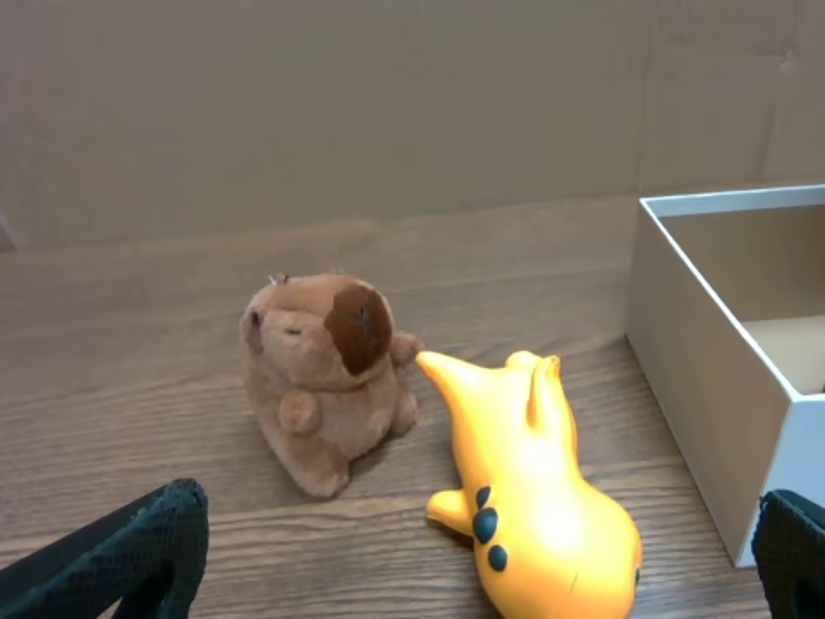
> If you widened the canvas to add room next to the yellow toy seen at (x=550, y=530) on the side away from the brown plush toy seen at (x=325, y=351), which edge would you extend, left or right?
right
> If I poke the yellow toy seen at (x=550, y=530) on its left side, will it slide toward the centre of the photo?
no
